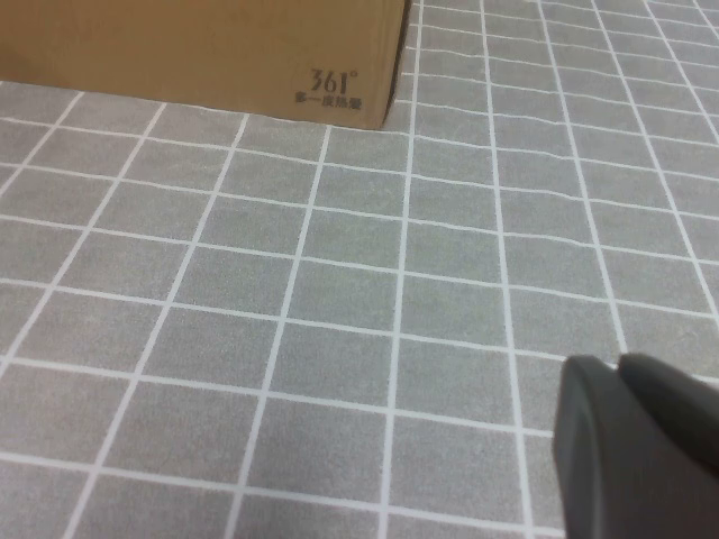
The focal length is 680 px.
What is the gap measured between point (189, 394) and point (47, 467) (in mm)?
52

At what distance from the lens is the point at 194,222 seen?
13.25 inches

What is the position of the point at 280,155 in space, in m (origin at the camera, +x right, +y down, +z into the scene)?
(-0.044, -0.073, 0.387)

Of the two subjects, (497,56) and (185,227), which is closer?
(185,227)

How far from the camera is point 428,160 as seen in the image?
398mm

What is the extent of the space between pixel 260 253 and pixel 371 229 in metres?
0.059

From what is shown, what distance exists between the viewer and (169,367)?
0.265 m

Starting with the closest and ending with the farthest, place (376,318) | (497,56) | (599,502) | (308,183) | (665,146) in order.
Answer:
(599,502), (376,318), (308,183), (665,146), (497,56)

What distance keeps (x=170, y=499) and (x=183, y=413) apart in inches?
1.36

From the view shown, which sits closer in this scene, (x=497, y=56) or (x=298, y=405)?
(x=298, y=405)

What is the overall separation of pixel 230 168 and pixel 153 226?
62 millimetres

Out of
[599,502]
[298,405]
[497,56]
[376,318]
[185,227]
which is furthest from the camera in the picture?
[497,56]

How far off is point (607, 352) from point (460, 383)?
0.069m

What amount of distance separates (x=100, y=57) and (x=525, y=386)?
290 millimetres

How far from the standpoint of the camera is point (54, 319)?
28.0 cm

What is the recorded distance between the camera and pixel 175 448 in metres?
0.238

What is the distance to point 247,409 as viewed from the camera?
0.253 m

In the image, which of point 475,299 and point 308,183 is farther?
point 308,183

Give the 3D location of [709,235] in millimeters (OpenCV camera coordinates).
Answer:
(185, -26, 361)

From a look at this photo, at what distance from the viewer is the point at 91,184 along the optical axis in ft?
1.157

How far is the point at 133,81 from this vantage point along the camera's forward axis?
1.299 ft

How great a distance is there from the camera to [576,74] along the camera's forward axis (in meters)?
0.500

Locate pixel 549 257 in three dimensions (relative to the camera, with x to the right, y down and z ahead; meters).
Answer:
(0.094, -0.013, 0.336)
